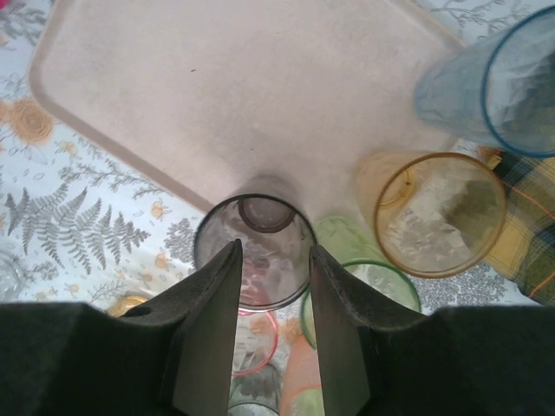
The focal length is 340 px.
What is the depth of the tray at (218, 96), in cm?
33.5
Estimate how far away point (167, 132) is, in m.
0.340
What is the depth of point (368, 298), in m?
0.086
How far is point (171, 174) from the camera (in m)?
0.351
